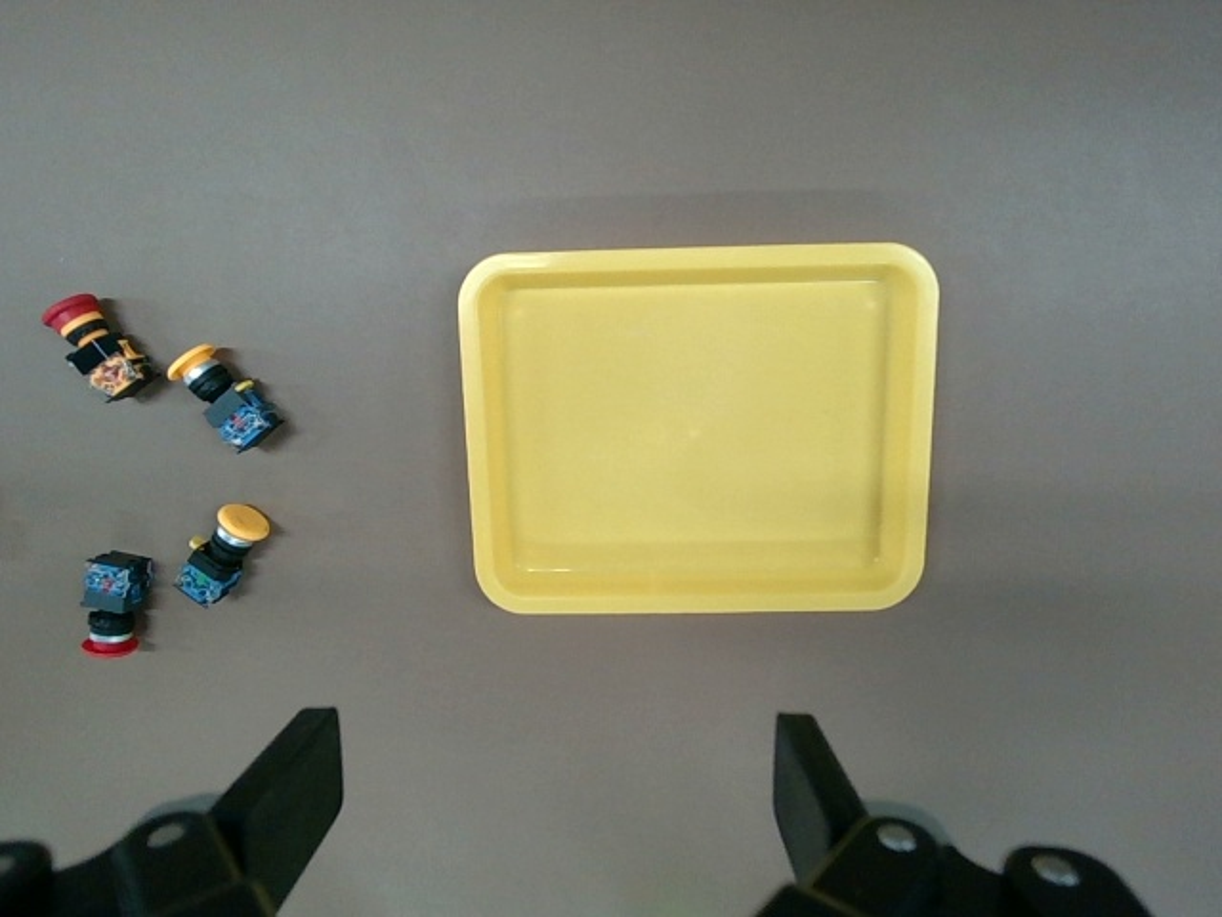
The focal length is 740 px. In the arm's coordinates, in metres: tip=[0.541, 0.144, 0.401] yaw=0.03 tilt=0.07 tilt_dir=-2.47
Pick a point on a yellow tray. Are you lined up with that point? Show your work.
Yellow tray: at (697, 421)
Spot straight below the gripper: (626, 455)
Gap right in the picture ≈ 0.054 m
Gap up in the picture ≈ 0.026 m
Picture right, in the arm's axes = (cos(yaw), sin(yaw)) = (cos(0.03), sin(0.03)) = (1.000, 0.030)
Picture up, in the arm's axes = (-sin(yaw), cos(yaw)) = (-0.030, 1.000)
Move = gap right × picture right + gap up × picture up = 0.054 × (1.000, 0.030) + 0.026 × (-0.030, 1.000) = (0.053, 0.028) m
Target = tip + move = (0.541, 0.144) + (0.053, 0.028) = (0.594, 0.172) m
Distance to move = √(0.053² + 0.028²) = 0.060 m
Lined up (within 0.02 m)? 0.060 ≥ 0.02, so no
